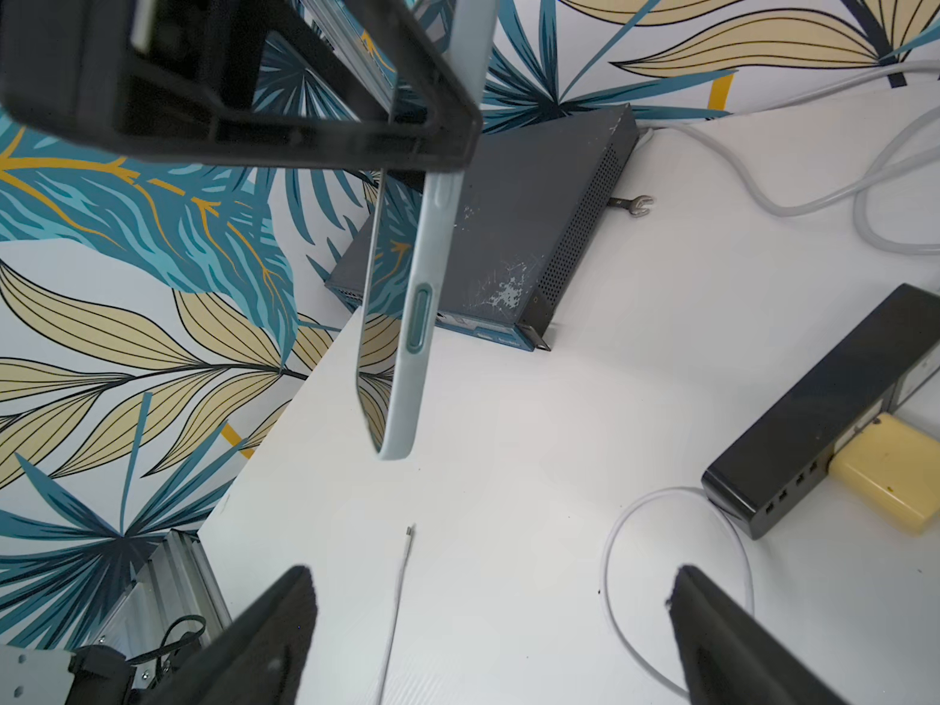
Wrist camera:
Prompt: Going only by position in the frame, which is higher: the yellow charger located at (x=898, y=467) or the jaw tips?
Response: the yellow charger located at (x=898, y=467)

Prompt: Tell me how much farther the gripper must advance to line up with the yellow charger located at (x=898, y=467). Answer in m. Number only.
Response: 0.100

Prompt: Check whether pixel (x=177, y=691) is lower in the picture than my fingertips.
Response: yes

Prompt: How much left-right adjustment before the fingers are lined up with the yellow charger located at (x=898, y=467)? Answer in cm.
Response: 20.7 right

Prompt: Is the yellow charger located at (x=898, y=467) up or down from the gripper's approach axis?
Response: down

